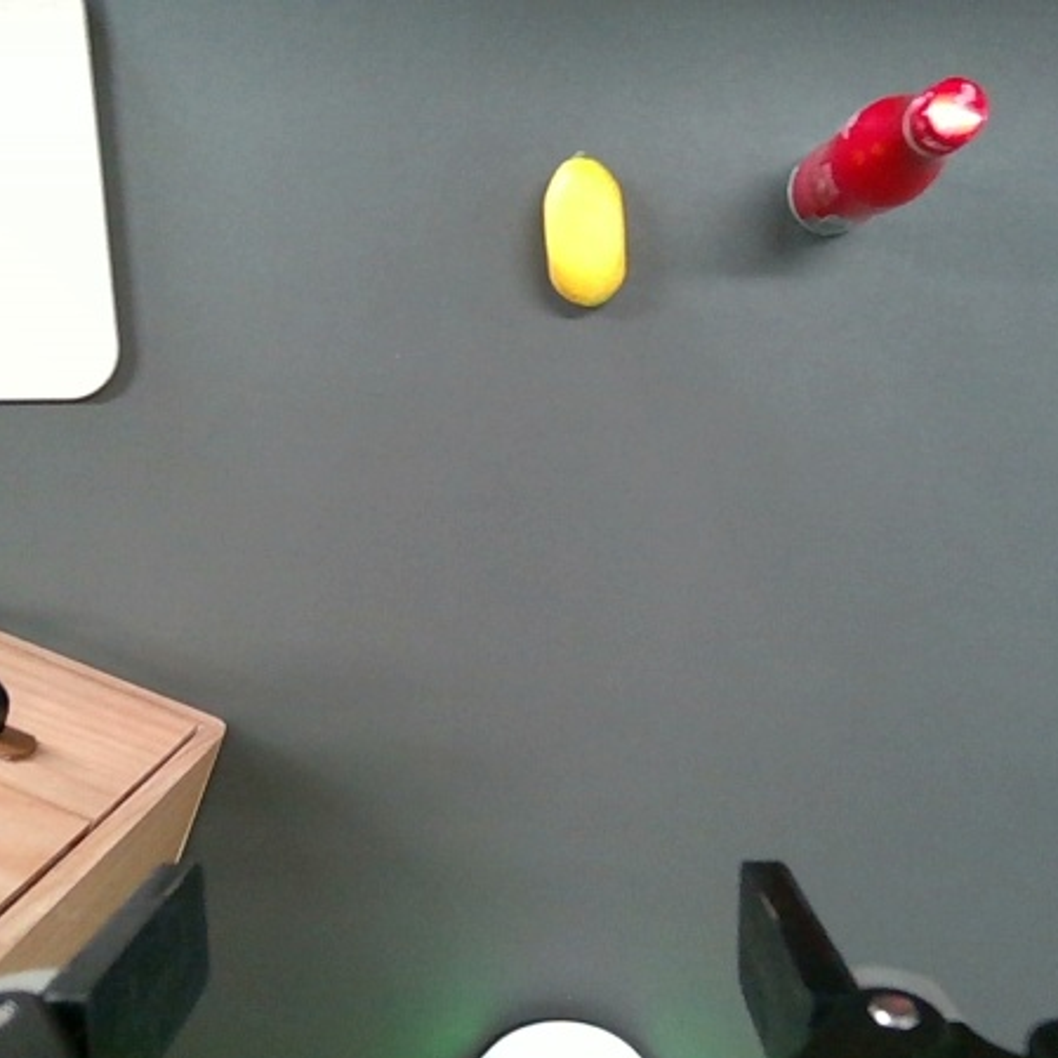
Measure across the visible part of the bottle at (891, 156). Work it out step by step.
True size: about 4.8 cm
Opposite edges: (855, 114), (921, 191)
Size in pixels = sqrt((921 - 855)^2 + (191 - 114)^2) = 101 px
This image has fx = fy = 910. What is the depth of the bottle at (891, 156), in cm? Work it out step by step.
Depth = focal length * true size / size in pixels = 910 * 4.8 / 101 = 43.2 cm
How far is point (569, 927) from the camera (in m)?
0.67
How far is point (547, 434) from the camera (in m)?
0.58
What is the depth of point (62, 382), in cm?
58.6
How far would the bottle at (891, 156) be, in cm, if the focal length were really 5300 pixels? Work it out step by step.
Depth = focal length * true size / size in pixels = 5300 * 4.8 / 101 = 251.9 cm
